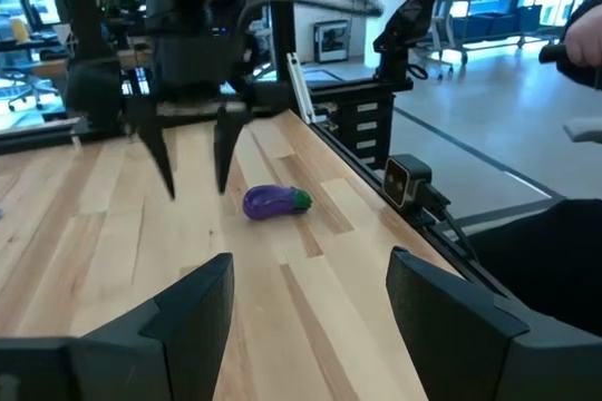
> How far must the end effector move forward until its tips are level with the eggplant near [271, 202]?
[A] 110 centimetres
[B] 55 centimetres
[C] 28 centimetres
C
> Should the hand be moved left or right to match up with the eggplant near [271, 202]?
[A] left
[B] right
A
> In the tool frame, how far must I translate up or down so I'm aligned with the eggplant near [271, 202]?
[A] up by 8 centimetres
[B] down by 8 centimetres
B
